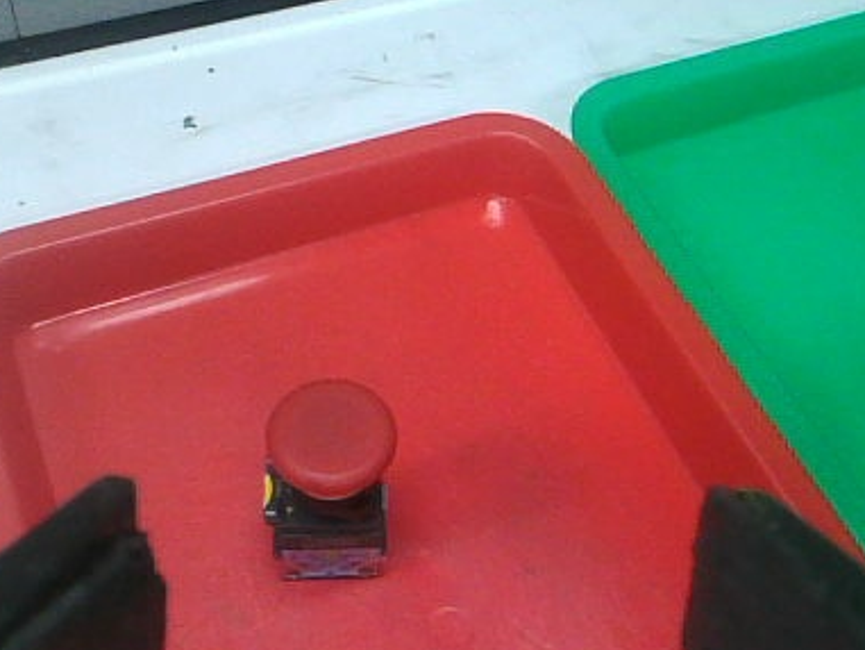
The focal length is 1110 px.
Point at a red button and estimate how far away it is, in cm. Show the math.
Pixel: (330, 435)
Opposite edges: (276, 404), (384, 468)
Apparent size = √((384 - 276)² + (468 - 404)²) = 126 px
Physical size ≈ 3.7 cm
Depth = focal length × physical size / apparent size = 1110 × 3.7 / 126 = 32.6 cm
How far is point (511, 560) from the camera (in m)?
0.387
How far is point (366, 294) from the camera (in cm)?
45.1
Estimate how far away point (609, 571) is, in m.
0.387
